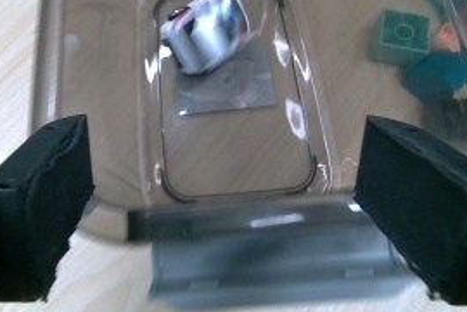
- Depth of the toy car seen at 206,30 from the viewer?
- about 256 mm
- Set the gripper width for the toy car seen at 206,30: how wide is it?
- about 56 mm
